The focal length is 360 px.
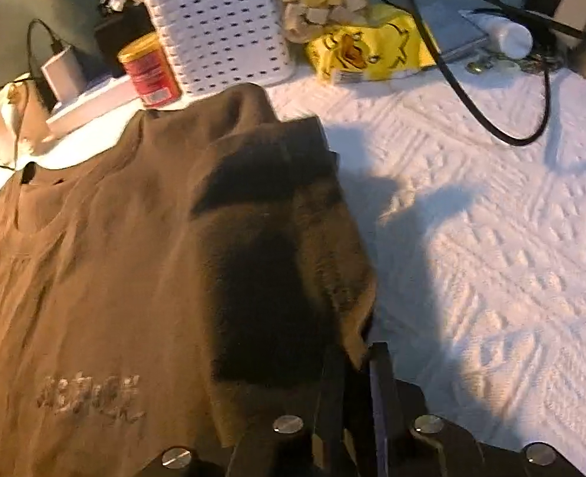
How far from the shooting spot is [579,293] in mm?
114

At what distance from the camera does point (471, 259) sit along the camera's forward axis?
0.138 m

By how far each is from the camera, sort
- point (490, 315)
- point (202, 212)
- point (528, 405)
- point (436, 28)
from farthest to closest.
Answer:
point (436, 28), point (202, 212), point (490, 315), point (528, 405)

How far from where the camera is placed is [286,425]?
76 mm

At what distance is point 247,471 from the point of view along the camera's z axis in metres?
0.061

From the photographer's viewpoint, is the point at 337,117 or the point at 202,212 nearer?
the point at 202,212

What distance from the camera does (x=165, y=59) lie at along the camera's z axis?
10.83 inches

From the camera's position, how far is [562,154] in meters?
0.160

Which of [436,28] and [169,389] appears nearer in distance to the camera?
[169,389]

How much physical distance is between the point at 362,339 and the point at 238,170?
84 mm

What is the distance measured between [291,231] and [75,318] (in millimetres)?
128

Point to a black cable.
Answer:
[473, 111]

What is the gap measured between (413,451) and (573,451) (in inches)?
2.93

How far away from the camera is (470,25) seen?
9.27 inches

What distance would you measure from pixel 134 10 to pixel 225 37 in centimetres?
13.0

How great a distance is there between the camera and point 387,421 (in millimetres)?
73

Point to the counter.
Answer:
(565, 255)

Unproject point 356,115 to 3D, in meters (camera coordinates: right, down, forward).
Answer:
(0.038, -0.079, 0.220)

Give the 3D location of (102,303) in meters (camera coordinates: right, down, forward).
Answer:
(-0.100, 0.031, 0.168)
